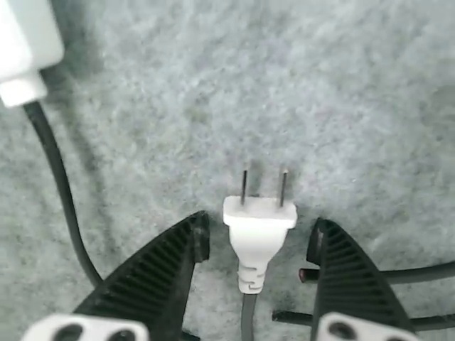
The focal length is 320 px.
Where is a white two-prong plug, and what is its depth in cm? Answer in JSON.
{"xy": [259, 222], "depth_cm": 11.7}
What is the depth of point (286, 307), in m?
0.15
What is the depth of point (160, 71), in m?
0.10
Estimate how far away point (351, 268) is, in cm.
9.6
